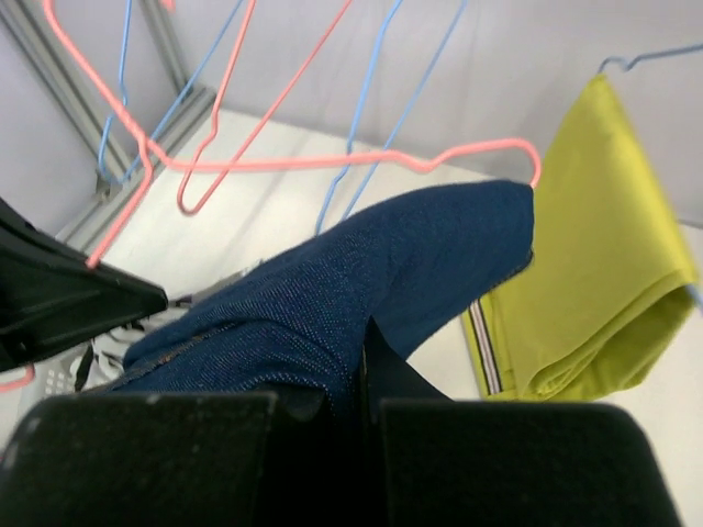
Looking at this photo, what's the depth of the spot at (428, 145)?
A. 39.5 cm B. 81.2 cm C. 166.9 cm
B. 81.2 cm
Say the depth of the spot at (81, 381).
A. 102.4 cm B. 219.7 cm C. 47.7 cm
C. 47.7 cm
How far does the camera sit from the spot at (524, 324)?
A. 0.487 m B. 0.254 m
A. 0.487 m
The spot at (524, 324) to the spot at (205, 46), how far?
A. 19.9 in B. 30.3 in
B. 30.3 in
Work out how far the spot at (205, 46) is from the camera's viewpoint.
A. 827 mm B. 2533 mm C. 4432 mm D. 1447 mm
A. 827 mm
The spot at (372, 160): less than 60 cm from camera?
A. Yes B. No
B. No
